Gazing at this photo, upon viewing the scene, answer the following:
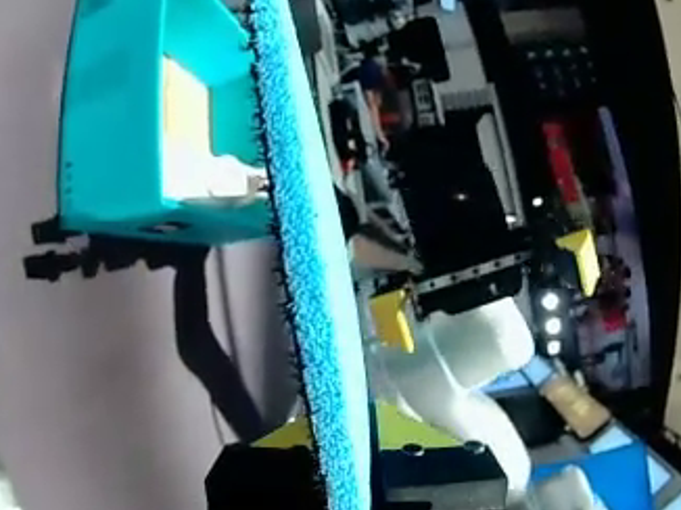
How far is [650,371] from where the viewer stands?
5.269 meters

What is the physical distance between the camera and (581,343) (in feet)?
18.791

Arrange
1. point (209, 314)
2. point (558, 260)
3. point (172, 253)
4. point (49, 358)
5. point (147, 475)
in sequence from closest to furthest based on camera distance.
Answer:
1. point (558, 260)
2. point (49, 358)
3. point (147, 475)
4. point (172, 253)
5. point (209, 314)

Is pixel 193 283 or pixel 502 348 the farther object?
pixel 193 283

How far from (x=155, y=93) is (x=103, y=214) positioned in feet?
0.405

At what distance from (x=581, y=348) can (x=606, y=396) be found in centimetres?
87.2

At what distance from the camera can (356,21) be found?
5.938 m

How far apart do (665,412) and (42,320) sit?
6571 millimetres

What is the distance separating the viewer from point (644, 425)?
187.15 inches

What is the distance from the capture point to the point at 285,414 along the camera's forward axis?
91.7 cm

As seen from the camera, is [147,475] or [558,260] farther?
[147,475]

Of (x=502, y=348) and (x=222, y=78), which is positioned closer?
(x=502, y=348)

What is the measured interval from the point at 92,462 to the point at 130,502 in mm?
77

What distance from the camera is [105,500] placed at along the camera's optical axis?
369 mm

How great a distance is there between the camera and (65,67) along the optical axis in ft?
1.302

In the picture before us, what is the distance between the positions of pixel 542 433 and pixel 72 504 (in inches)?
231.49

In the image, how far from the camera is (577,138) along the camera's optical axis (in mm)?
5663

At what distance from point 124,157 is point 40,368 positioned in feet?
0.705

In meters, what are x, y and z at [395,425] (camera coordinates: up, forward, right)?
(-0.038, 0.092, 0.012)

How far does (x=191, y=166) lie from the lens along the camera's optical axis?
51.4 cm

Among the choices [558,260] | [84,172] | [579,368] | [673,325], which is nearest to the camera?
[558,260]

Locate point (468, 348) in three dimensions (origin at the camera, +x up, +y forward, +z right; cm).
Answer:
(-10.3, 46.2, 13.9)

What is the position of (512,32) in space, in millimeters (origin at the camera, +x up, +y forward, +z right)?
(3437, 5866, 2660)
